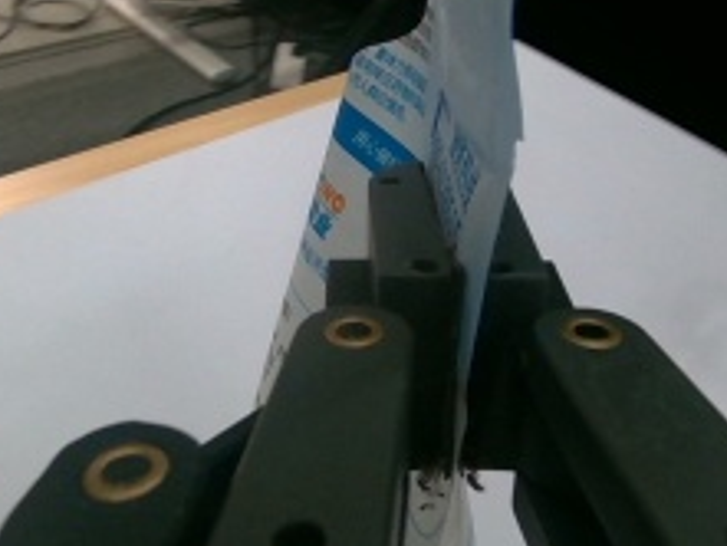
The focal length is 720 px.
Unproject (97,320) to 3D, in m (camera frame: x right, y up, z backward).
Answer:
(-0.116, -0.021, -0.317)

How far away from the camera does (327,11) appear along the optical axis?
1.880 m

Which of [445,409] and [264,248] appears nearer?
[445,409]

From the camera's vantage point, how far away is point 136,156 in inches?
16.89

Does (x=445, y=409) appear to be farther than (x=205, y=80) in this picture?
No

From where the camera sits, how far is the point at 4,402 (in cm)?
27.9

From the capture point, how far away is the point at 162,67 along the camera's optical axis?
177.1cm

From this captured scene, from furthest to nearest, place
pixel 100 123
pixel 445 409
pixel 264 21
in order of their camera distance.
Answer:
pixel 264 21
pixel 100 123
pixel 445 409

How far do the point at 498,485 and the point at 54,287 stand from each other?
0.698 ft

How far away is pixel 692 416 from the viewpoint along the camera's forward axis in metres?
0.064

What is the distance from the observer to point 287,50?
1970 mm

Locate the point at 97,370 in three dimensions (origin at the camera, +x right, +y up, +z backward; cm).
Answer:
(-10.9, -4.0, -29.8)

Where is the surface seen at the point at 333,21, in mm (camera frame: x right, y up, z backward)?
(-78, 669, -1868)

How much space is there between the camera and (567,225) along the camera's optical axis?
0.441m

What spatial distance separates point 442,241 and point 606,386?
0.032 meters

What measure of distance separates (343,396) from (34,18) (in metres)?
2.048

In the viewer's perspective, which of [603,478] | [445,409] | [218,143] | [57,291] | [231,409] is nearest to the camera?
[603,478]

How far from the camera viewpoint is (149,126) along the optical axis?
1.567 m

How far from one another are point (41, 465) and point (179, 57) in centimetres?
169.8

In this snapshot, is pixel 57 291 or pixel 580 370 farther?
pixel 57 291

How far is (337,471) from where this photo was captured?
59mm

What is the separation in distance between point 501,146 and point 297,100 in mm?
455

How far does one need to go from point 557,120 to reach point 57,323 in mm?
388
